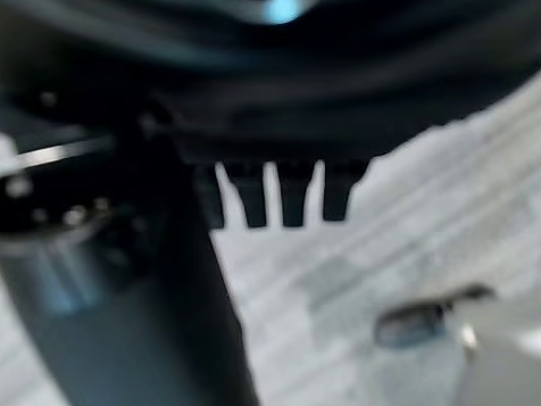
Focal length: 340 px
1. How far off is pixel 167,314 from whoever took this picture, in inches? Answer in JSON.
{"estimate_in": 2.8}
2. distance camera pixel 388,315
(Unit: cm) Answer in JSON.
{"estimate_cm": 60.1}
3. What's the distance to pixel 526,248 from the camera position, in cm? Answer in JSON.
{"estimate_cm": 57.0}
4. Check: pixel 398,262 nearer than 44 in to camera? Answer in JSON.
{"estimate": true}
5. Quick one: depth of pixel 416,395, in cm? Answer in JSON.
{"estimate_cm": 58.7}
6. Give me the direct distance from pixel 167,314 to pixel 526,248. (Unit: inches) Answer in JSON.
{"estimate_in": 26.9}
